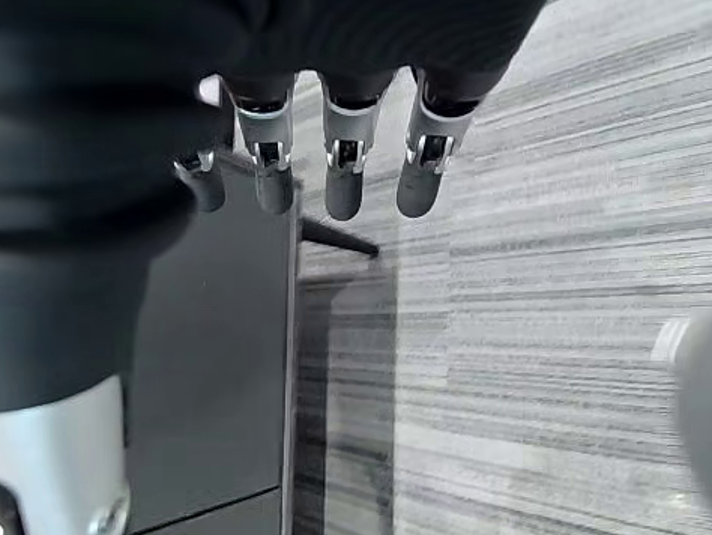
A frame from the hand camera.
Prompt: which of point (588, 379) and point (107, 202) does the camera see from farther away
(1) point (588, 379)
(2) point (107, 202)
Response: 1

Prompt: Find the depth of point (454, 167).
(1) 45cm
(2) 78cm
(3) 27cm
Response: 2

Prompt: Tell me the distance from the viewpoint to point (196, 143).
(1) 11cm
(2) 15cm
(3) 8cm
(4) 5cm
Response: 3

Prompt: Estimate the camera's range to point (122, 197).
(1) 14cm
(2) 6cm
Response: 2

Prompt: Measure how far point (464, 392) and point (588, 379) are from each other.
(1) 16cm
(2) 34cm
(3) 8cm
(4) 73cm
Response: 1

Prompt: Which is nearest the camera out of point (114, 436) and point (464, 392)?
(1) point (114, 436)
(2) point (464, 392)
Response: 1

